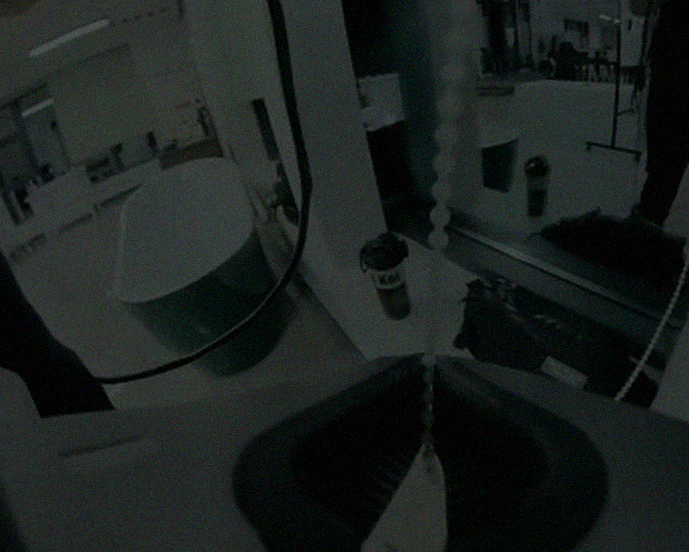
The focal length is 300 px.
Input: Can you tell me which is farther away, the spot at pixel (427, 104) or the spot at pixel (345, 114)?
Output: The spot at pixel (427, 104)
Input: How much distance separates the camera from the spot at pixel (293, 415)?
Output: Approx. 7.5 cm
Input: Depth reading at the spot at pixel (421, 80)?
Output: Approx. 72.8 cm
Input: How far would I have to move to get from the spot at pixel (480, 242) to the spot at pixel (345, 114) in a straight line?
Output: Approx. 46.4 cm
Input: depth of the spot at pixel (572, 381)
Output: Approx. 32.5 cm
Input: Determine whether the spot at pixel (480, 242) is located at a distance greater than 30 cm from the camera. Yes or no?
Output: Yes
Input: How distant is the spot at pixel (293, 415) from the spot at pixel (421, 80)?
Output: Approx. 90.6 cm
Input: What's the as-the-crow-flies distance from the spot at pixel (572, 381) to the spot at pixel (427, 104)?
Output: Approx. 79.2 cm
